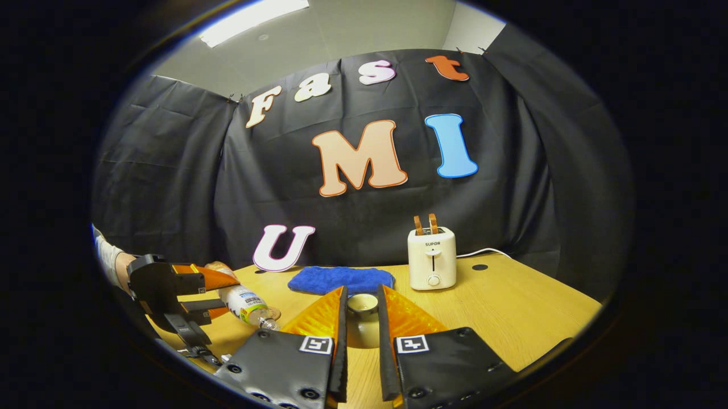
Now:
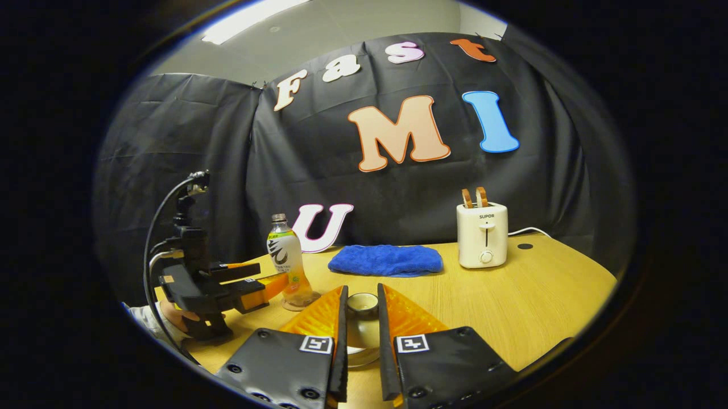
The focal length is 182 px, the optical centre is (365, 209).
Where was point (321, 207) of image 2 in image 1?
[284, 227]
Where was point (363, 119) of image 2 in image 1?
[325, 144]
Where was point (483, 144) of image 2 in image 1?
[440, 170]
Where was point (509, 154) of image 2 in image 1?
[466, 179]
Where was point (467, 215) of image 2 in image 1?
[416, 242]
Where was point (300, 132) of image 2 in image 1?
[268, 152]
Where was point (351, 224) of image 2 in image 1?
[312, 245]
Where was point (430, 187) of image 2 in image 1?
[386, 211]
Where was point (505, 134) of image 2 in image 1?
[464, 159]
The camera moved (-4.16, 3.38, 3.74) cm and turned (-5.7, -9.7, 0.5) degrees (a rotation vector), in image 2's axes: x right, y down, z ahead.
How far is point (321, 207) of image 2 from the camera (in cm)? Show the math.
In image 1: (284, 227)
Lens distortion: small
With the camera's turn undone = (284, 227) rotated by (5.7, 9.7, -0.5) degrees = (319, 209)
Parallax in x = 319 - 321 = -2 px, too small to triangulate
Depth ≈ 88.2 cm
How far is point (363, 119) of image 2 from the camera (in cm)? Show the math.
In image 1: (325, 144)
Lens distortion: too large to triangulate
Depth ≈ 72.3 cm
